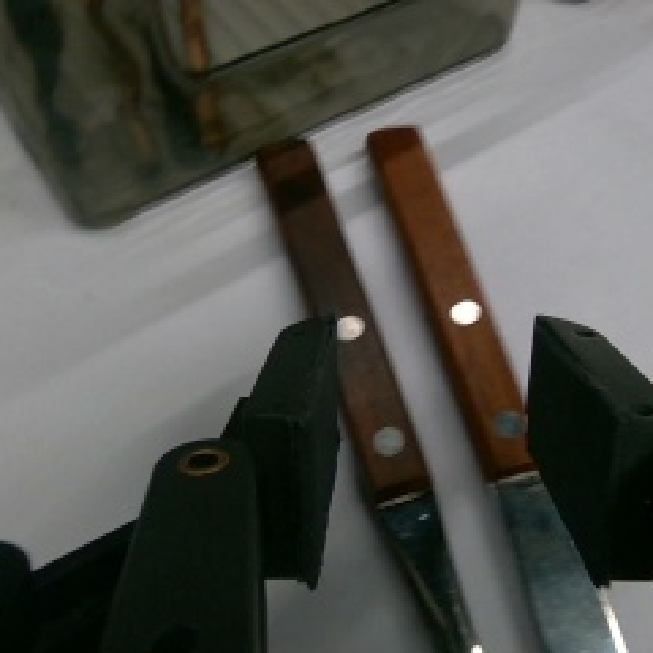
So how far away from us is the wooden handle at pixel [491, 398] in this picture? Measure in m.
about 0.126 m
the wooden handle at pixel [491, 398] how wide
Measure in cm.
about 1.3 cm
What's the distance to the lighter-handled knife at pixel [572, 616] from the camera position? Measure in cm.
about 11.4 cm
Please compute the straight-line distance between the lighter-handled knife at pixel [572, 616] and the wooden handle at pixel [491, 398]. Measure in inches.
about 1.8 in
